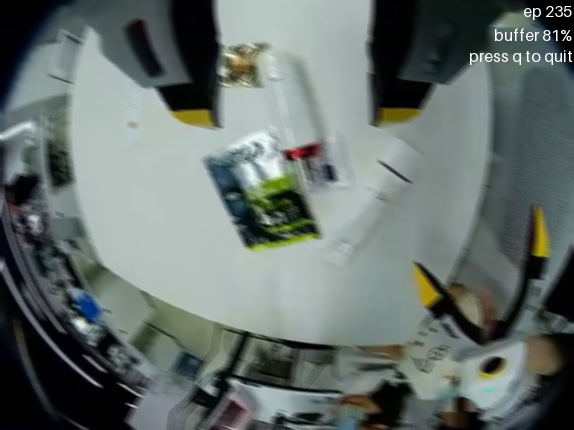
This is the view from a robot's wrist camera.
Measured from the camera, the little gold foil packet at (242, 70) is 20.1 cm away.
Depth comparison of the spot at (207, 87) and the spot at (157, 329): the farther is the spot at (157, 329).
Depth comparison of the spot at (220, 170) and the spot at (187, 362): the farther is the spot at (187, 362).
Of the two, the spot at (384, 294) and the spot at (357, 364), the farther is the spot at (357, 364).
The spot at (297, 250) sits 29.5 cm from the camera.
